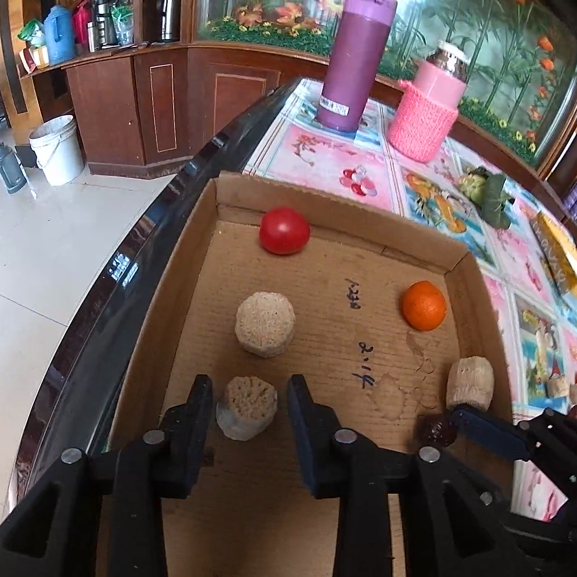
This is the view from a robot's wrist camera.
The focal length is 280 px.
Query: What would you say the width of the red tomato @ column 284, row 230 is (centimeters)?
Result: approx. 3.2 cm
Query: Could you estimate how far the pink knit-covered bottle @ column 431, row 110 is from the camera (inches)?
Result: approx. 9.2 in
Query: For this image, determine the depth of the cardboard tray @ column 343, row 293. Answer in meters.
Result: approx. 0.173 m
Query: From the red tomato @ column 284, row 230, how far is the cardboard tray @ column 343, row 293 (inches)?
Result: approx. 2.2 in
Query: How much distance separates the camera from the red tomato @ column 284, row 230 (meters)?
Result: approx. 0.166 m
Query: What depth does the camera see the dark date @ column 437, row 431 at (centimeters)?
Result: approx. 12.3 cm
